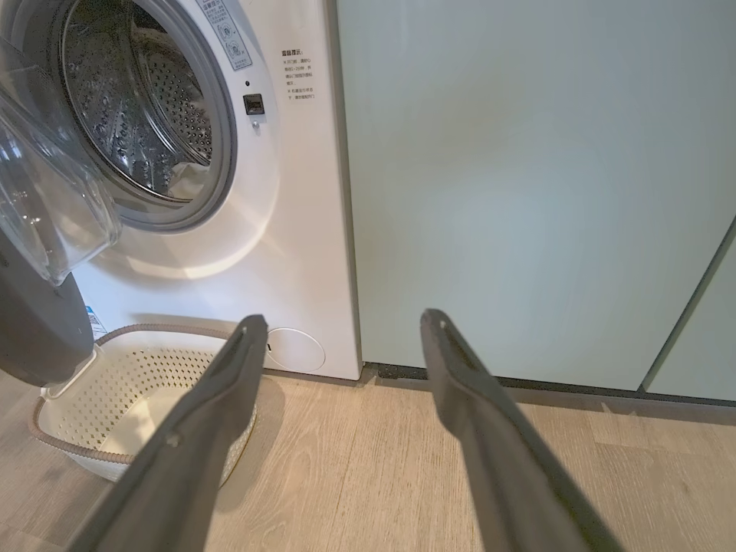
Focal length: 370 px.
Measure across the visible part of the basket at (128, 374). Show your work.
Actual size ≈ 24.4 cm
Opposite edges: (65, 452), (169, 324)
Size in pixels = √((169 - 65)² + (452 - 324)²) = 165 px
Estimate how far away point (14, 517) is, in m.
0.53
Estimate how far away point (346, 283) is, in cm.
52.4
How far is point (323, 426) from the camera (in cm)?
61.7
